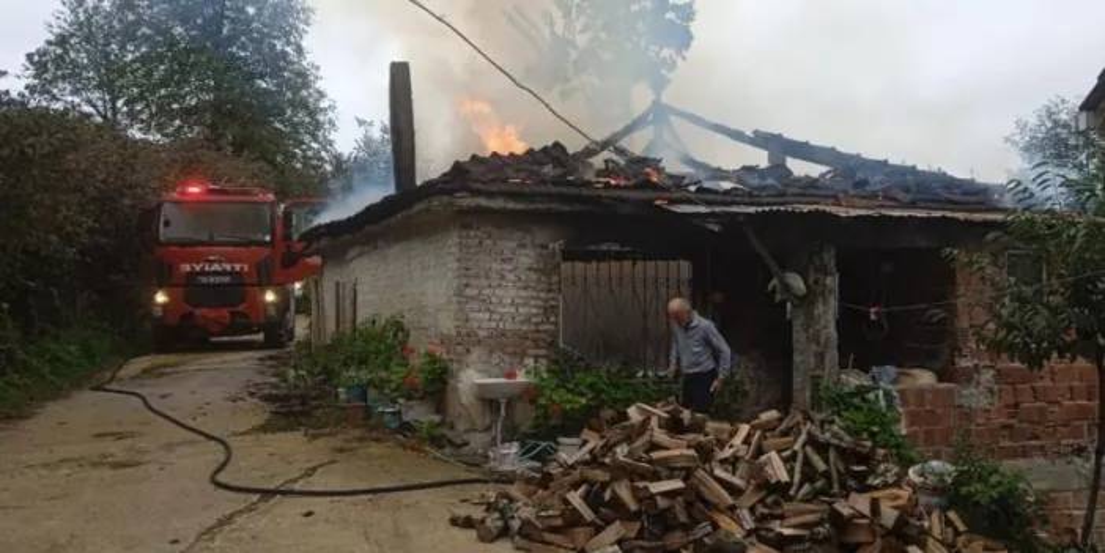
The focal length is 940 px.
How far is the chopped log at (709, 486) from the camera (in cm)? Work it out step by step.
Edges: (692, 473), (731, 506)
Actual size ≈ 35.7 cm
Size in the image = √((731 - 692)² + (506 - 473)²) = 51 px
Depth = focal length × actual size / size in the image = 940 × 35.7 / 51 = 658.0 cm
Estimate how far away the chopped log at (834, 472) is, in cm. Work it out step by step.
Edges: (830, 446), (837, 493)
Actual size ≈ 35.8 cm
Size in the image = √((837 - 830)² + (493 - 446)²) = 48 px
Depth = focal length × actual size / size in the image = 940 × 35.8 / 48 = 701.1 cm
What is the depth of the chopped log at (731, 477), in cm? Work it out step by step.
Edges: (709, 467), (746, 489)
Actual size ≈ 30.7 cm
Size in the image = √((746 - 709)² + (489 - 467)²) = 43 px
Depth = focal length × actual size / size in the image = 940 × 30.7 / 43 = 671.1 cm
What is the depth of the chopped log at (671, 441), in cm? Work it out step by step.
Edges: (652, 433), (687, 446)
Actual size ≈ 27.5 cm
Size in the image = √((687 - 652)² + (446 - 433)²) = 37 px
Depth = focal length × actual size / size in the image = 940 × 27.5 / 37 = 698.6 cm
